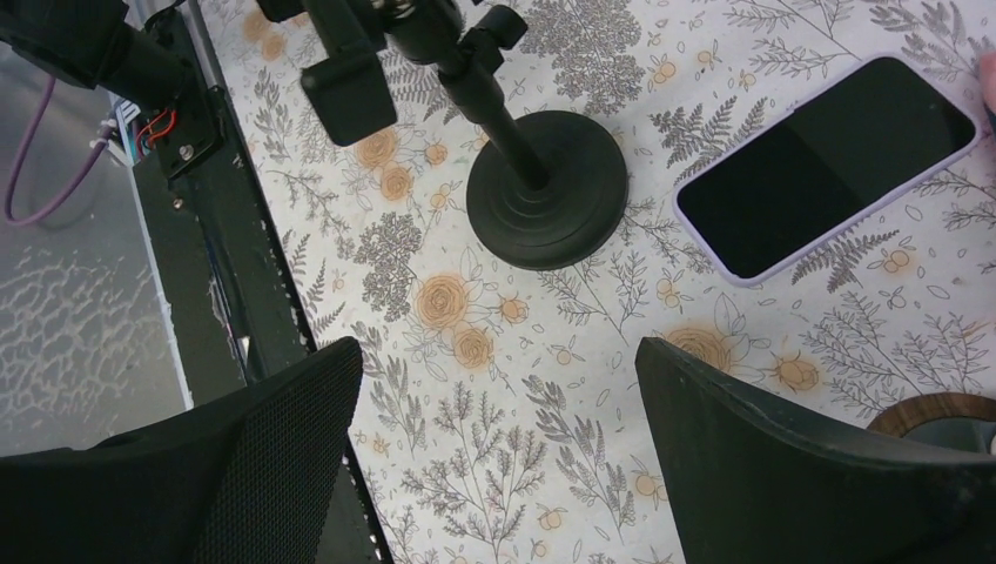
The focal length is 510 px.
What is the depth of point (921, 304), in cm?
26.9
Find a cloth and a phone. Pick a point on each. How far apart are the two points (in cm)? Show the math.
Cloth: pixel (503, 443), depth ≈ 33.1 cm
Phone: pixel (862, 141), depth ≈ 28.3 cm
Difference in the image plane ≈ 27.4 cm
Depth difference = 33.1 - 28.3 = 4.8 cm
Total distance = sqrt(difference in the image plane^2 + depth difference^2) = sqrt(27.4^2 + 4.8^2) = 27.8 cm
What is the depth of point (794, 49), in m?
0.318
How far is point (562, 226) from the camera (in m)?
0.328
